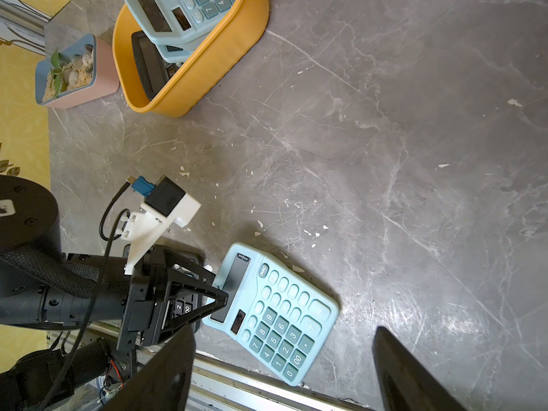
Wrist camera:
1. In the wrist camera, up or down from the end effector centerline, how far is the orange storage box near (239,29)?
A. 14.2 centimetres down B. 14.2 centimetres up
B
2. How far is the light-blue calculator near (278,314) from where the fingertips are?
A. 11.0 centimetres B. 20.3 centimetres C. 37.5 centimetres
B
3. Where is the orange storage box left-right relative to the gripper fingers, and how far?
A. 4.6 centimetres left B. 4.6 centimetres right
A
4. Approach-axis distance from fingertips to the orange storage box, please.
A. 57.0 centimetres B. 119.0 centimetres C. 13.1 centimetres D. 27.3 centimetres
D
